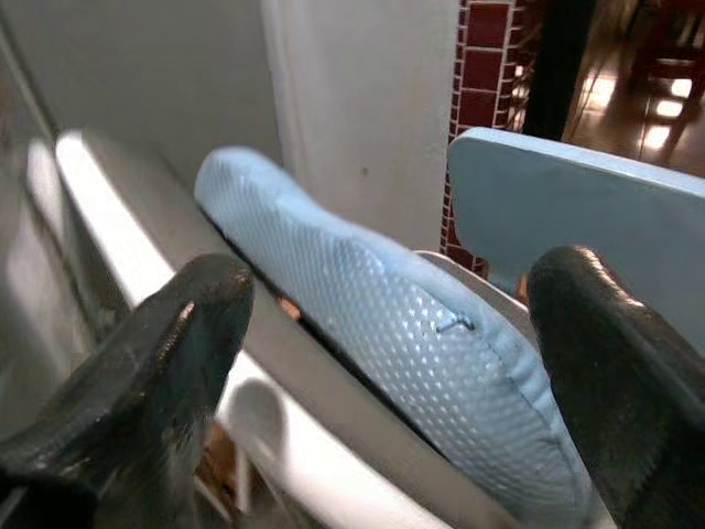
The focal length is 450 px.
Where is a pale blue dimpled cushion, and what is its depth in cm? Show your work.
Position in the image: (386, 321)
Edges: (361, 377), (454, 277)
Size in pixels = √((454 - 361)² + (377 - 277)²) = 137 px
True size ≈ 7.2 cm
Distance from the camera = focal length × true size / size in pixels = 450 × 7.2 / 137 = 23.6 cm
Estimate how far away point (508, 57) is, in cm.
54.8
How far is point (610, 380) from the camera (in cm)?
7.1
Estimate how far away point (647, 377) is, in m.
0.06
